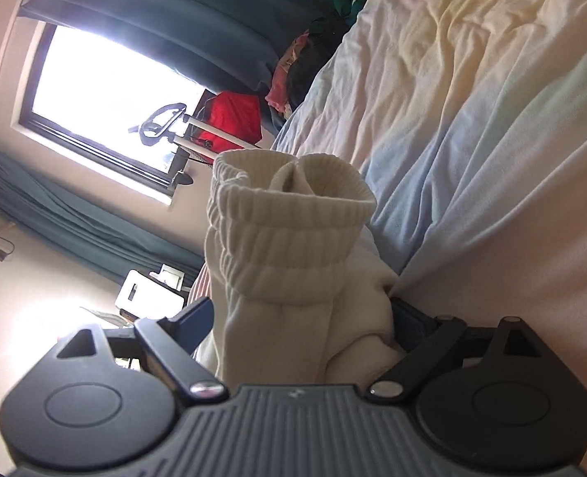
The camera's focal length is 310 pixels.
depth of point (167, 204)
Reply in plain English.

Close to 187.1 cm.

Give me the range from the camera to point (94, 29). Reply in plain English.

About 113.7 cm.

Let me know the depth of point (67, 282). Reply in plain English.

Somewhere near 174.0 cm.

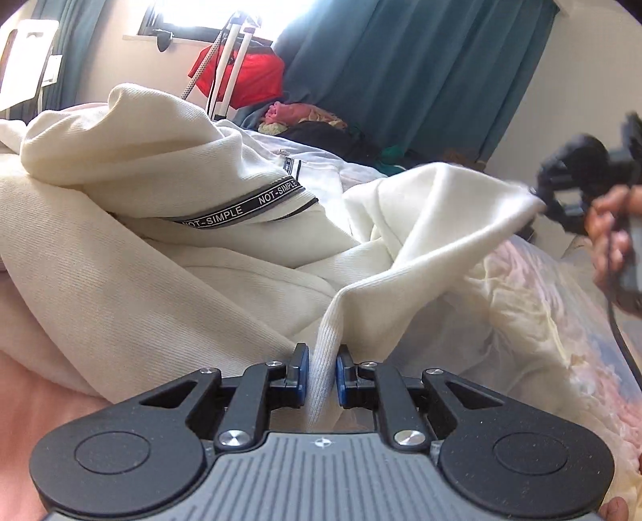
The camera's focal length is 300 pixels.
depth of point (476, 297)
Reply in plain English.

Close to 38.7 cm.

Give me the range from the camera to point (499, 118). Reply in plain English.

About 155.3 cm.

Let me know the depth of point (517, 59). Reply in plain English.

Somewhere near 125.1 cm.

